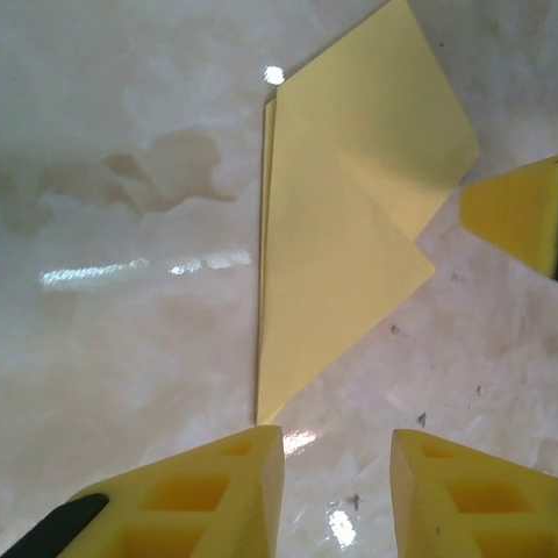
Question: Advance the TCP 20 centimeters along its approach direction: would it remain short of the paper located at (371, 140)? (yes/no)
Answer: No.

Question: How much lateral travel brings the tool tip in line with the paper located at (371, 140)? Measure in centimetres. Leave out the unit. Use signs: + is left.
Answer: -1.5

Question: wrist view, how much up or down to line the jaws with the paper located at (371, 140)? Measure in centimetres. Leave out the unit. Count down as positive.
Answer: -3.8

